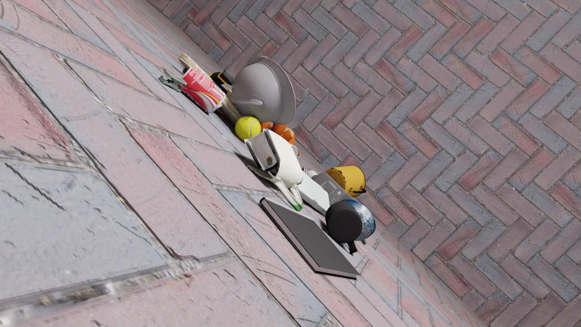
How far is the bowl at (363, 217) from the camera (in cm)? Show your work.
Edges: (347, 199), (362, 241)
Real size: about 11.2 cm
Size in pixels = sqrt((362 - 347)^2 + (241 - 199)^2) = 45 px
Focal length: about 420 px
Depth = focal length * real size / size in pixels = 420 * 11.2 / 45 = 104.5 cm
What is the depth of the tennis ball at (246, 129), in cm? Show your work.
Edges: (234, 128), (261, 128)
Real size: about 6.8 cm
Size in pixels = 261 - 234 = 27 px
Depth = focal length * real size / size in pixels = 420 * 6.8 / 27 = 105.8 cm
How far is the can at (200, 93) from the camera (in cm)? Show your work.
Edges: (183, 73), (220, 106)
Real size: about 11.7 cm
Size in pixels = sqrt((220 - 183)^2 + (106 - 73)^2) = 50 px
Depth = focal length * real size / size in pixels = 420 * 11.7 / 50 = 98.3 cm
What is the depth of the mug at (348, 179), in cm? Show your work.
Edges: (337, 166), (365, 192)
Real size: about 11.4 cm
Size in pixels = sqrt((365 - 337)^2 + (192 - 166)^2) = 38 px
Depth = focal length * real size / size in pixels = 420 * 11.4 / 38 = 126.0 cm
